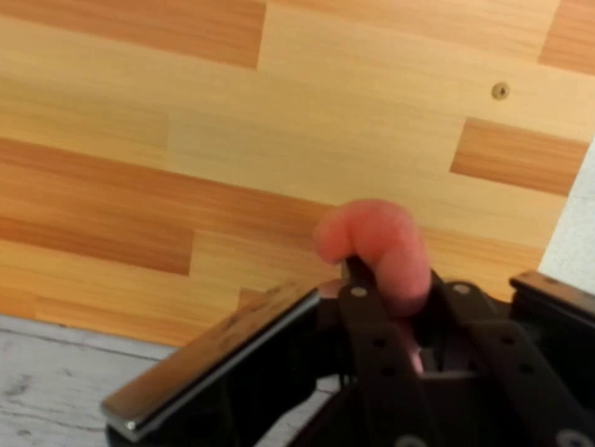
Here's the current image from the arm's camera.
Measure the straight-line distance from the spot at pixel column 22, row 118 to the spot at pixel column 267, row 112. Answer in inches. I'd say 5.1 in.
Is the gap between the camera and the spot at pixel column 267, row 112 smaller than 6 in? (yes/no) No
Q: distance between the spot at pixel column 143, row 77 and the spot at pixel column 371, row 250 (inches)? I'd say 6.1 in.
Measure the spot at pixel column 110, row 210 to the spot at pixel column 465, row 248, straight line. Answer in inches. Just about 7.8 in.
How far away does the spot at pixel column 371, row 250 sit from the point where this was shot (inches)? It's 5.7 in away.
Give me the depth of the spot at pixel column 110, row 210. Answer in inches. Maybe 10.1 in.
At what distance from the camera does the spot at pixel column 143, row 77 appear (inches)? It's 9.1 in away.
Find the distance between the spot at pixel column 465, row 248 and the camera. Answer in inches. It's 9.8 in away.
